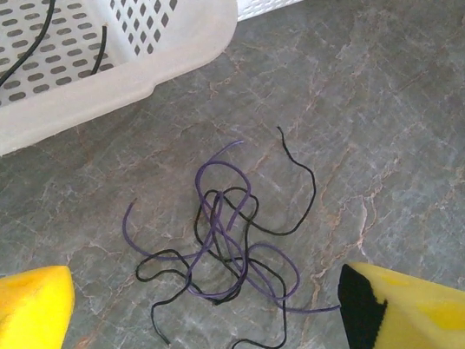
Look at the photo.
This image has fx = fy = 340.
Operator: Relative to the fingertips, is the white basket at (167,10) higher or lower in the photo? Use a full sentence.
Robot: In the photo, the white basket at (167,10) appears higher than the fingertips.
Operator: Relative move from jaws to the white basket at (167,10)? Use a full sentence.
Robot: For the jaws to reach the white basket at (167,10), they need to travel 22 mm left, 61 mm up and 148 mm forward.
